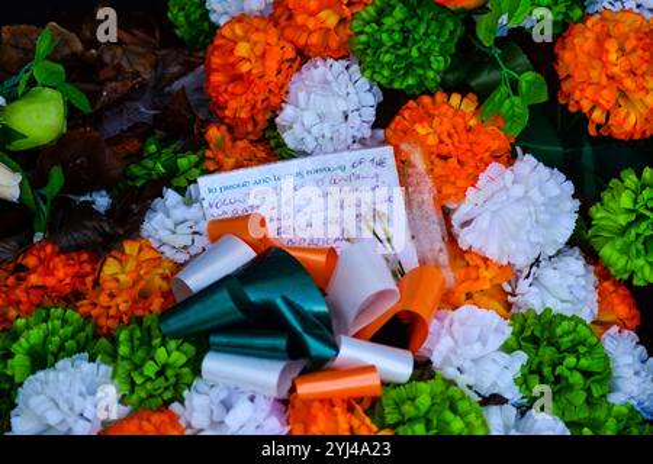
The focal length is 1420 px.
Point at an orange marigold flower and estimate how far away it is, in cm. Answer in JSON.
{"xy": [449, 141], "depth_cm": 68.4}
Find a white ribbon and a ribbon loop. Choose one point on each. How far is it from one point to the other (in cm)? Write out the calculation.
White ribbon: at (251, 373), depth ~ 62.1 cm
Ribbon loop: at (260, 306), depth ~ 63.9 cm
Difference in the image plane ~ 2.8 cm
Depth difference = 63.9 - 62.1 = 1.8 cm
Distance = sqrt(difference in the image plane**2 + depth difference**2) = sqrt(2.8**2 + 1.8**2) = 3.3 cm
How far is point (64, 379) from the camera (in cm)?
62.1
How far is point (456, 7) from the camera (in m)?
0.683
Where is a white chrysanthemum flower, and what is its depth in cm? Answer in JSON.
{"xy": [517, 213], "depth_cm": 67.2}
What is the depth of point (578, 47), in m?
0.689
